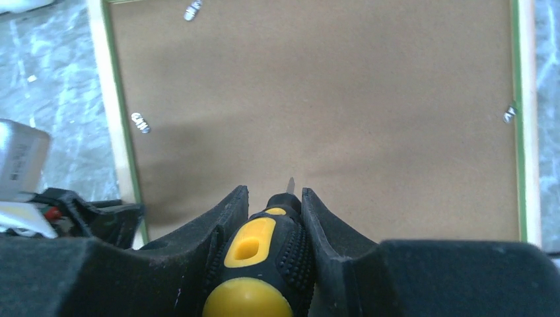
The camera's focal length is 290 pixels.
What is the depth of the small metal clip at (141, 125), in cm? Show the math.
True span ~ 2.4 cm
Endpoints: (133, 113), (147, 132)
Span in the image = sqrt((147 - 133)**2 + (132 - 113)**2) = 24 px
Distance = focal length * true span / span in the image = 290 * 2.4 / 24 = 29.0 cm
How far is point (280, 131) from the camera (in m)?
0.30
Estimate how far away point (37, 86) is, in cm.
30.6
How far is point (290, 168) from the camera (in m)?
0.30
